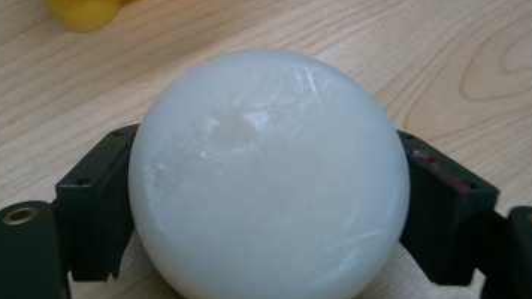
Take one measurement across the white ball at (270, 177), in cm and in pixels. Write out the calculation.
Physical size: about 6.2 cm
Edge pixels: (130, 177), (408, 177)
Size in pixels = 408 - 130 = 278 px
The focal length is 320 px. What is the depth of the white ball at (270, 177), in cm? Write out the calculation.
Depth = focal length * physical size / size in pixels = 320 * 6.2 / 278 = 7.1 cm
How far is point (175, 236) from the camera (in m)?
0.07
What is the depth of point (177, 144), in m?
0.07
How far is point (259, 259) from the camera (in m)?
0.06
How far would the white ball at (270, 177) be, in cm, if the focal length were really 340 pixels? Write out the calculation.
Depth = focal length * physical size / size in pixels = 340 * 6.2 / 278 = 7.6 cm
